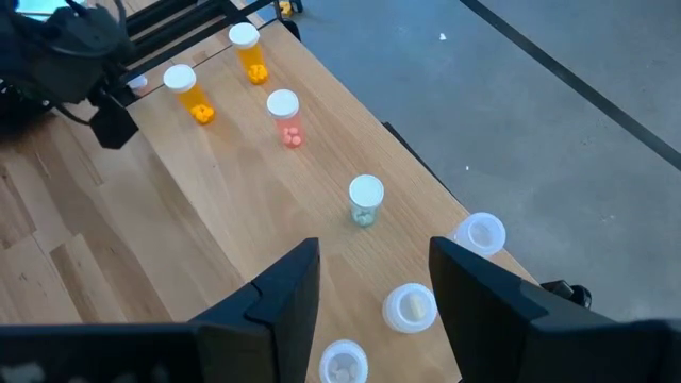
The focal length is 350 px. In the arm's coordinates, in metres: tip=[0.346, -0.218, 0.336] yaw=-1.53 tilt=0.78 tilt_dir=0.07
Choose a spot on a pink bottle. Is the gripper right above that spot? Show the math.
Pink bottle: at (282, 100)
Spot straight below the gripper: (365, 309)
Gap right in the picture ≈ -0.069 m
Gap up in the picture ≈ 0.161 m
Picture right, in the arm's axes = (cos(yaw), sin(yaw)) = (cos(-1.53), sin(-1.53)) = (0.041, -0.999)
Picture up, in the arm's axes = (-sin(yaw), cos(yaw)) = (0.999, 0.041)
Move = gap right · picture right + gap up · picture up = -0.069 · (0.041, -0.999) + 0.161 · (0.999, 0.041) = (0.158, 0.076) m
Goal = tip + move = (0.346, -0.218) + (0.158, 0.076) = (0.504, -0.142) m
Length of the move = √(0.158² + 0.076²) = 0.175 m
Lined up (within 0.02 m)? 0.175 ≥ 0.02, so no
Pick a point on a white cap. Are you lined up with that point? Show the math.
White cap: at (178, 76)
Spot straight below the gripper: (365, 309)
Gap right in the picture ≈ -0.163 m
Gap up in the picture ≈ 0.186 m
Picture right, in the arm's axes = (cos(yaw), sin(yaw)) = (cos(-1.53), sin(-1.53)) = (0.041, -0.999)
Picture up, in the arm's axes = (-sin(yaw), cos(yaw)) = (0.999, 0.041)
Move = gap right · picture right + gap up · picture up = -0.163 · (0.041, -0.999) + 0.186 · (0.999, 0.041) = (0.179, 0.170) m
Goal = tip + move = (0.346, -0.218) + (0.179, 0.170) = (0.525, -0.048) m
Length of the move = √(0.179² + 0.170²) = 0.247 m
Lined up (within 0.02 m)? 0.247 ≥ 0.02, so no
